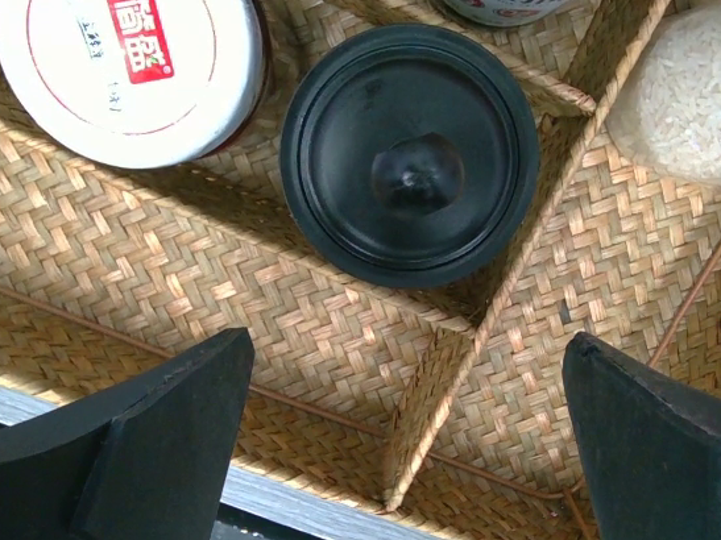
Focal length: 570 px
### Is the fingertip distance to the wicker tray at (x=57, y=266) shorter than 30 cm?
yes

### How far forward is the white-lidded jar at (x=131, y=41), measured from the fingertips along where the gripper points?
Approx. 4.7 cm.

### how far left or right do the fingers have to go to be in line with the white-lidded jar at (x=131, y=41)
That's 6.4 cm to the left.

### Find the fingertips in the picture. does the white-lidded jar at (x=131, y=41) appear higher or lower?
In the picture, the white-lidded jar at (x=131, y=41) appears higher than the fingertips.

